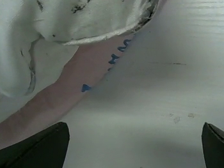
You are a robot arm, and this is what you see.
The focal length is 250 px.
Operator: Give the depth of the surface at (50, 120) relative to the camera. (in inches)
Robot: 12.2 inches
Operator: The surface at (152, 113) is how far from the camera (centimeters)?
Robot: 25.4 centimeters
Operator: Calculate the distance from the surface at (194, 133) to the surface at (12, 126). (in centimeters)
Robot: 21.5 centimeters
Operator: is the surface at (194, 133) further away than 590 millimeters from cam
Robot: no
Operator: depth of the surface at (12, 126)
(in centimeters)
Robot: 31.6 centimeters
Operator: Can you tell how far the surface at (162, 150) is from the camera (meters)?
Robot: 0.254 meters
